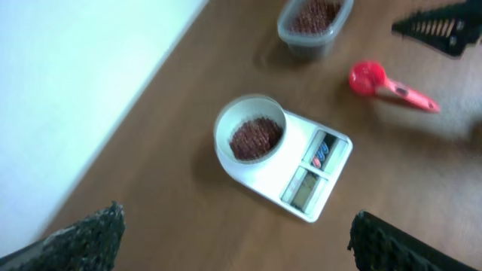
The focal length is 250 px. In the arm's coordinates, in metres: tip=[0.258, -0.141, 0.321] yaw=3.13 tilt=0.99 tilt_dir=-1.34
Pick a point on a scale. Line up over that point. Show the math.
Scale: pixel (294, 179)
Where the gripper would land: (314, 254)
Error right in the image ≈ -0.017 m
Error up in the image ≈ 0.113 m
Image right, in the arm's axes = (cos(yaw), sin(yaw)) = (cos(3.13), sin(3.13)) = (-1.000, 0.012)
Image up, in the arm's axes = (-sin(yaw), cos(yaw)) = (-0.012, -1.000)
Move = error right · image right + error up · image up = -0.017 · (-1.000, 0.012) + 0.113 · (-0.012, -1.000) = (0.016, -0.113) m
Goal = tip + move = (0.258, -0.141) + (0.016, -0.113) = (0.274, -0.254) m
Length of the move = √(0.016² + (-0.113)²) = 0.114 m
Lined up before the move (within 0.02 m)? 0.114 ≥ 0.02, so no
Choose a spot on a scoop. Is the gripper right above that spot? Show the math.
Scoop: pixel (369, 78)
Where the gripper would land: (314, 254)
Error right in the image ≈ 0.135 m
Error up in the image ≈ 0.287 m
Image right, in the arm's axes = (cos(yaw), sin(yaw)) = (cos(3.13), sin(3.13)) = (-1.000, 0.012)
Image up, in the arm's axes = (-sin(yaw), cos(yaw)) = (-0.012, -1.000)
Move = error right · image right + error up · image up = 0.135 · (-1.000, 0.012) + 0.287 · (-0.012, -1.000) = (-0.138, -0.285) m
Goal = tip + move = (0.258, -0.141) + (-0.138, -0.285) = (0.120, -0.426) m
Length of the move = √((-0.138)² + (-0.285)²) = 0.317 m
Lined up (within 0.02 m)? 0.317 ≥ 0.02, so no
